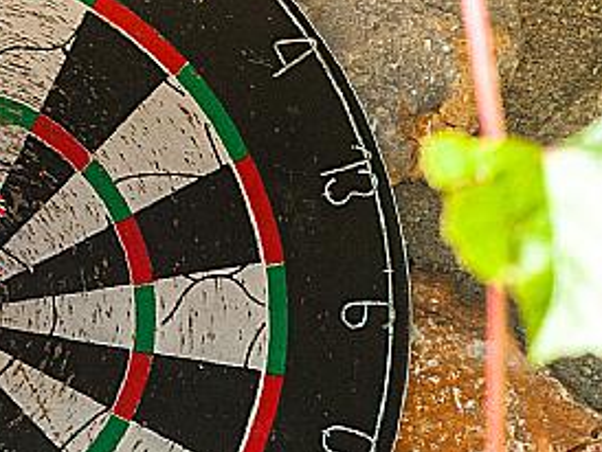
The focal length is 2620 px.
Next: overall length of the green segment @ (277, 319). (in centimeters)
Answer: It's about 5 cm long.
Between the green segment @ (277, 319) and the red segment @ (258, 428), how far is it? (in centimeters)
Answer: Looks like 5 cm.
